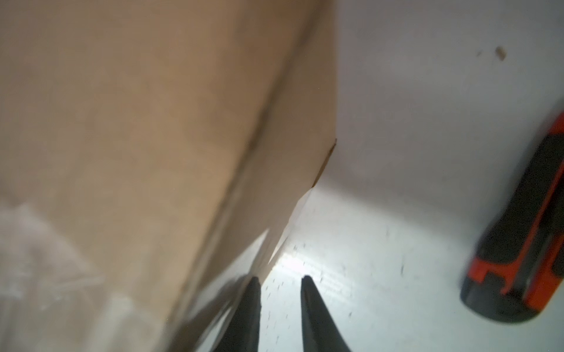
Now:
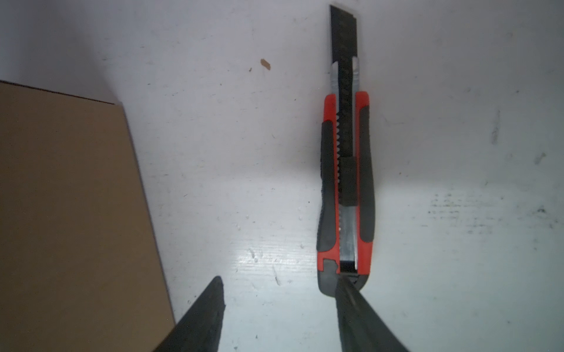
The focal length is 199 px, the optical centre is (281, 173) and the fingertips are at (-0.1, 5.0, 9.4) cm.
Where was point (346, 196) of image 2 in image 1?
[556, 219]
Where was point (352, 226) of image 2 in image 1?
[541, 251]
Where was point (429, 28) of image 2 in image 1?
out of view
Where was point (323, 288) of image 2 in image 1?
[468, 301]
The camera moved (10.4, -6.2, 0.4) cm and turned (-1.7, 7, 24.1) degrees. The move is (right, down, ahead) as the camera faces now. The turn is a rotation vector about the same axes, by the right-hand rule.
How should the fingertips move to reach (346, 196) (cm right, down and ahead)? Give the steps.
Same point in image 1: (556, 219)
Lens distortion: small
Corrected for the turn = (556, 219) rotated by (1.7, -7, -24.1) degrees = (490, 112)
Shift in x = 490 - 346 = 144 px
Pixels from centre = 490 - 281 = 209 px
Depth = (focal length · move right - pixels from centre · move ahead) / shift = (199 · 10.4 - 209 · 0.4) / 144 = (2069.6 - 83.6) / 144 = 1986 / 144 = 13.8 cm
Right of the camera = (x - centre x) · depth / focal length = (346 - 281) · 13.8 / 199 = 4.5 cm
Down from the camera = (y - centre y) · depth / focal length = (196 - 173) · 13.8 / 199 = 1.6 cm
Offset = (right, down, depth) - fingertips = (4.5, 1.6, 13.8) - (-0.1, 5.0, 9.4) = (4.6, -3.4, 4.4) cm
Would closing now pinch that exact spot? no
